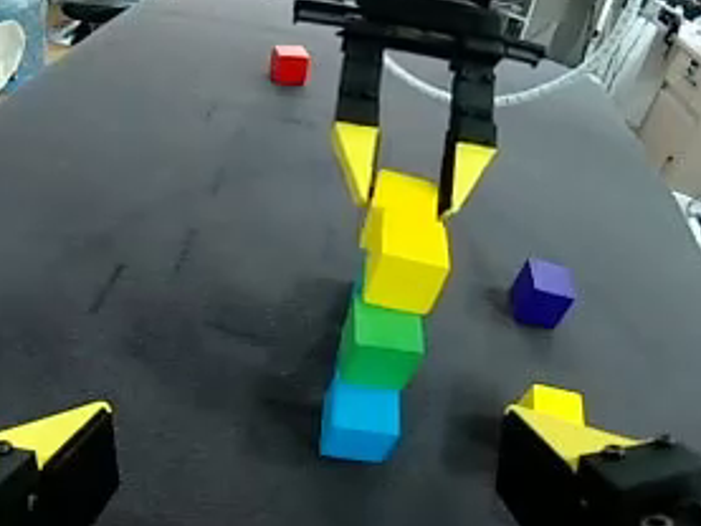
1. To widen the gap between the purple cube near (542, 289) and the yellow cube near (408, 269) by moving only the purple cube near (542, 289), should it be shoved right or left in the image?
right
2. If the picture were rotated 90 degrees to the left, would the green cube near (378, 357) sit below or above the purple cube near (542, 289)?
below
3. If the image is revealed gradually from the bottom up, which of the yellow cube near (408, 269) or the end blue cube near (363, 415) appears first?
the end blue cube
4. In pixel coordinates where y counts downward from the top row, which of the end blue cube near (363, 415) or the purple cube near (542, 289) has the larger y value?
the end blue cube
